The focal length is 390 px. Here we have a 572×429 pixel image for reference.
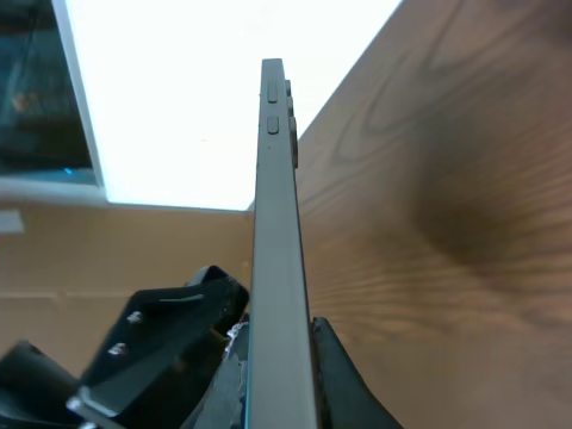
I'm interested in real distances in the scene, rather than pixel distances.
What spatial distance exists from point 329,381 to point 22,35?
0.627 meters

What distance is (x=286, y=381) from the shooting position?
2.50 inches

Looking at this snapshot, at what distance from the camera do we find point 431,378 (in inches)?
13.66

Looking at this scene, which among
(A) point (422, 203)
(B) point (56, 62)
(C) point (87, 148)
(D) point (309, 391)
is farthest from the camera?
(C) point (87, 148)

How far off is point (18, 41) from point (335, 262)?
0.528 metres

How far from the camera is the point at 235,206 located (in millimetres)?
998

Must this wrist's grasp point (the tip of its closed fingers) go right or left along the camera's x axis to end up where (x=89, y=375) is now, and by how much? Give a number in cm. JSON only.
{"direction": "left", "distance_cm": 8.5}

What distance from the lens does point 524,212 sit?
271mm

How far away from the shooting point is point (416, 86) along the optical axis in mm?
389

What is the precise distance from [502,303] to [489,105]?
0.495 ft

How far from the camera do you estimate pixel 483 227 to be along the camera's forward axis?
30.4 cm

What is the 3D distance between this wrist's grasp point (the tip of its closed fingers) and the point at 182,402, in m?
0.140

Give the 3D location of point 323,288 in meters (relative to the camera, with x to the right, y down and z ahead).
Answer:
(0.054, 0.108, 0.565)

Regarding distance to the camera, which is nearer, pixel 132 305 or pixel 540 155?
pixel 132 305

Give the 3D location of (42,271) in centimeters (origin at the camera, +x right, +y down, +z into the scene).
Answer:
(-54.2, 12.6, 83.6)

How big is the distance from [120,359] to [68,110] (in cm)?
61.3

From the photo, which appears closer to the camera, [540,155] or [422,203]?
[540,155]

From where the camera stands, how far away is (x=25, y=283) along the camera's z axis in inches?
32.15

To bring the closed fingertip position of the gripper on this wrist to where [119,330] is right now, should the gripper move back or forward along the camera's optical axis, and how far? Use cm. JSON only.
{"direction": "forward", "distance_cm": 9.6}

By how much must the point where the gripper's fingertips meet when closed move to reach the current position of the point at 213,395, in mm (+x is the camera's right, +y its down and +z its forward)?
(-8, -5, -33)

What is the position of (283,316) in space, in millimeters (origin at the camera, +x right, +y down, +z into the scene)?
(-1, 19, 73)

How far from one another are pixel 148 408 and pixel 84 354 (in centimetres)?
76.2

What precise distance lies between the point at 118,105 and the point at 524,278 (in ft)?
1.909

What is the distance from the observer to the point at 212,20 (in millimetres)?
436

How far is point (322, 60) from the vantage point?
504 mm

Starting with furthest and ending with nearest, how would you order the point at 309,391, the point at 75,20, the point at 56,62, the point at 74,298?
the point at 74,298
the point at 56,62
the point at 75,20
the point at 309,391

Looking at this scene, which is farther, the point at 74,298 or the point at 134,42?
the point at 74,298
